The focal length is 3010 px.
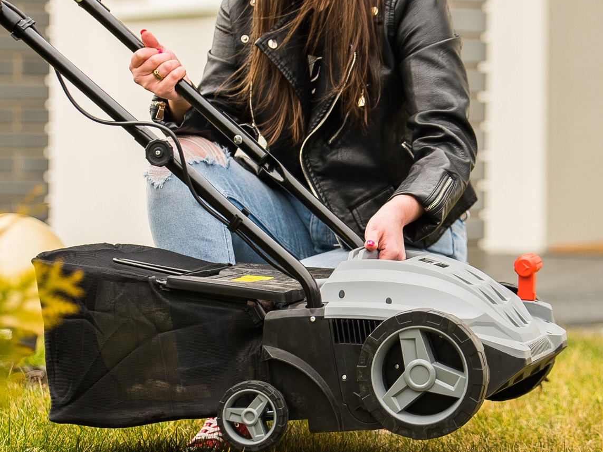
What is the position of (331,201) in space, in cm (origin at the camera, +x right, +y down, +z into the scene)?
(8, -7, 795)

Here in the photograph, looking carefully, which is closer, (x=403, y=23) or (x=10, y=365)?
(x=10, y=365)

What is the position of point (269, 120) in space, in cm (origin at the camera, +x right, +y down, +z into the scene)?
(-9, -28, 803)

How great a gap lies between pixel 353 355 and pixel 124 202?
1182 centimetres

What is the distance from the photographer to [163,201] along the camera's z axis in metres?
7.66

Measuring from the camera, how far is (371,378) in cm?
661

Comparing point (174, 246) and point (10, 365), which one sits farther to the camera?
point (174, 246)

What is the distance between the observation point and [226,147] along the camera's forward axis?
26.2 feet

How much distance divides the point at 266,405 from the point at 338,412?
173mm

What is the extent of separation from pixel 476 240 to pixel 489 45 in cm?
428

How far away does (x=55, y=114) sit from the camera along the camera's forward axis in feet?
65.1

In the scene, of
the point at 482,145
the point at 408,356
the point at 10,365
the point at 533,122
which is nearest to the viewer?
the point at 10,365

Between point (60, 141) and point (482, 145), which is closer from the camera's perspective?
point (482, 145)

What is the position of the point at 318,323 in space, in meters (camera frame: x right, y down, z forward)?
(0.04, 0.22, 6.82)

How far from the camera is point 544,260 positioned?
17.4 m

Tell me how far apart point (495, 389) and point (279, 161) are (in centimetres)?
133

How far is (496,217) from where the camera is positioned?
18.9 m

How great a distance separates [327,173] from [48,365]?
1.17m

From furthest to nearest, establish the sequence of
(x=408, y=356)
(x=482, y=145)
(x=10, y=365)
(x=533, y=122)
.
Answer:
(x=533, y=122)
(x=482, y=145)
(x=408, y=356)
(x=10, y=365)

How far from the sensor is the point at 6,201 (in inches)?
893

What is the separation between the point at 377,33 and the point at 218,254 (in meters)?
0.71

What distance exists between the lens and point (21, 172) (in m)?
22.6

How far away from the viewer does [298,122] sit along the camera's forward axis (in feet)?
26.0
